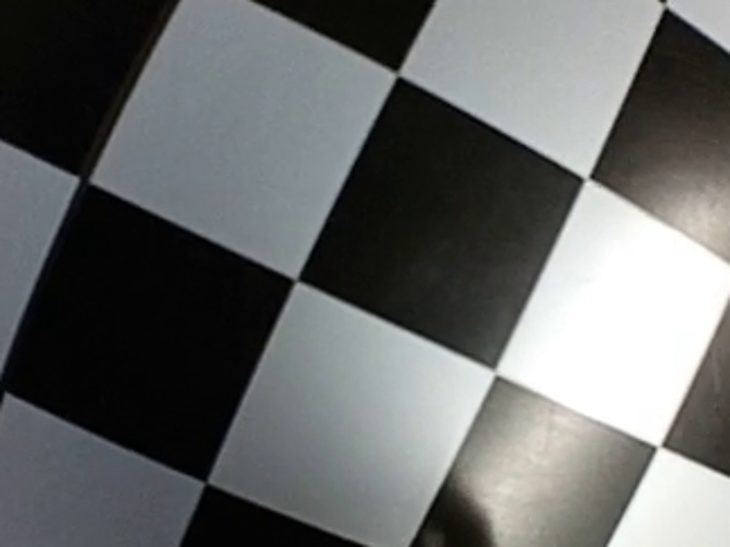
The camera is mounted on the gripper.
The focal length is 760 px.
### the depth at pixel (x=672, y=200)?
4.3 inches.

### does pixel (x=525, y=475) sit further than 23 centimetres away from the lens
No.

